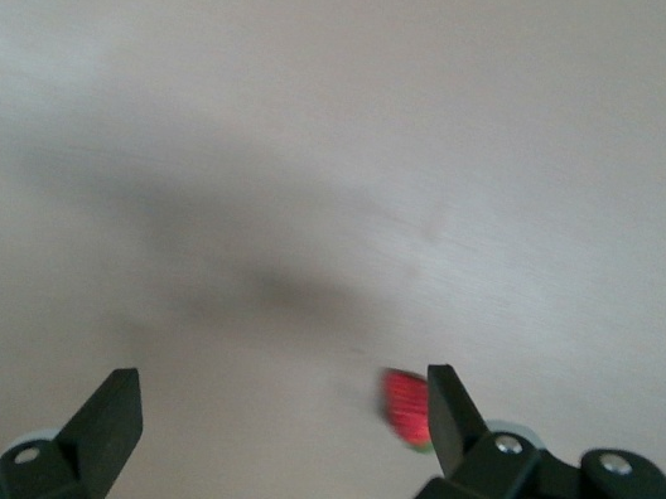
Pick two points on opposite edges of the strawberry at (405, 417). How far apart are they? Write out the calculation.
Real span ~ 3.3 cm
Opposite edges: (404, 371), (406, 442)
Apparent span = sqrt((406 - 404)**2 + (442 - 371)**2) = 71 px
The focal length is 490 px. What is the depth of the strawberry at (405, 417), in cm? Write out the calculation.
Distance from the camera = focal length * real span / apparent span = 490 * 3.3 / 71 = 22.8 cm
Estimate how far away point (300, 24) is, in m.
0.257
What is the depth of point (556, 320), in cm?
24.9
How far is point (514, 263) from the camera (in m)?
0.251
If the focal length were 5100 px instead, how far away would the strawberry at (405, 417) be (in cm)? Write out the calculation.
Distance from the camera = focal length * real span / apparent span = 5100 * 3.3 / 71 = 237.0 cm
